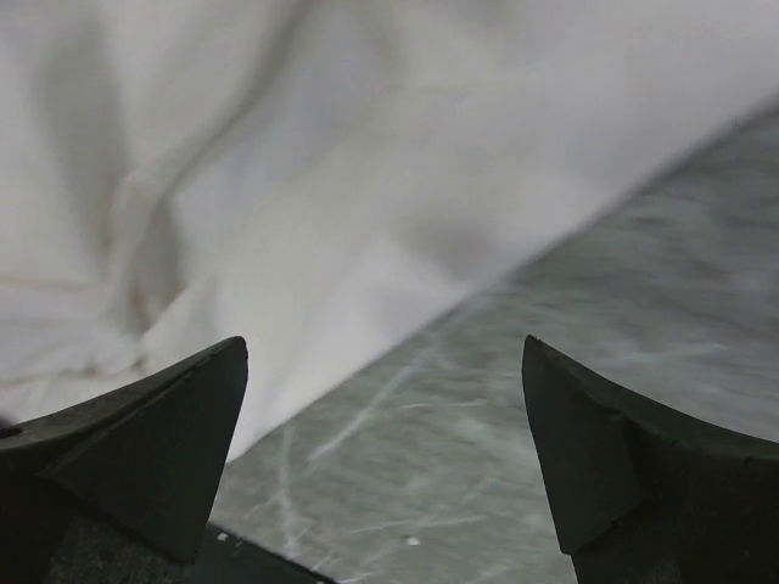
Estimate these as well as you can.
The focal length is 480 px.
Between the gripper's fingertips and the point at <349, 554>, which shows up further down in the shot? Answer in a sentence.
The point at <349, 554> is further down in the shot.

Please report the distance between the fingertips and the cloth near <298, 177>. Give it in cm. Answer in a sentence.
The distance separating the cloth near <298, 177> from the fingertips is 10.3 centimeters.

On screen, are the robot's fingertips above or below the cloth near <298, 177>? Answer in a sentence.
The robot's fingertips appear below the cloth near <298, 177> in the picture.

